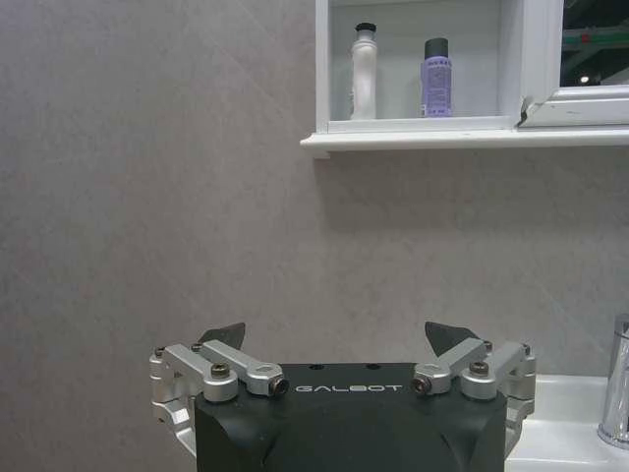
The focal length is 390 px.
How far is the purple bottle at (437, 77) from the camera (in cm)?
56.5
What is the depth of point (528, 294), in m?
0.63
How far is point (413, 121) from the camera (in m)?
0.53
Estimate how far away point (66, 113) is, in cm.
70.4
